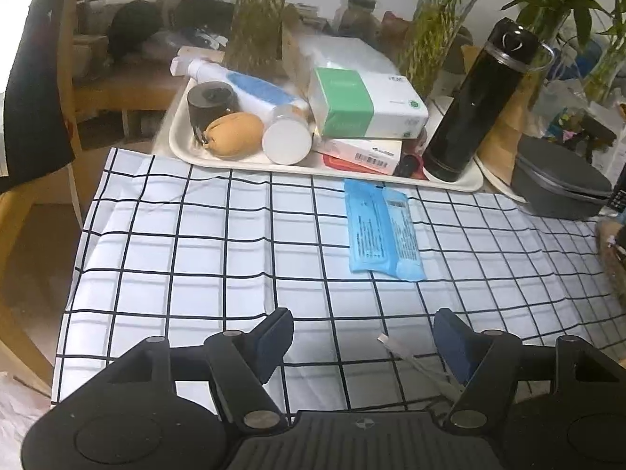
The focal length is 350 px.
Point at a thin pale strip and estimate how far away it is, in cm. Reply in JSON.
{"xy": [417, 364], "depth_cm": 28.3}
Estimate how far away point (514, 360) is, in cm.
8.2
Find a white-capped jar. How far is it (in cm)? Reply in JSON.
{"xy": [287, 138], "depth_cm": 35.4}
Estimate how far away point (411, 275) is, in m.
0.339
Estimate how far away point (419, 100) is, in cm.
41.7
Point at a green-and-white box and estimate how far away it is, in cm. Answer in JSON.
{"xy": [367, 108], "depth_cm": 37.9}
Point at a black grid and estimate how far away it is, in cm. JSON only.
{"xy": [226, 251], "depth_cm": 29.5}
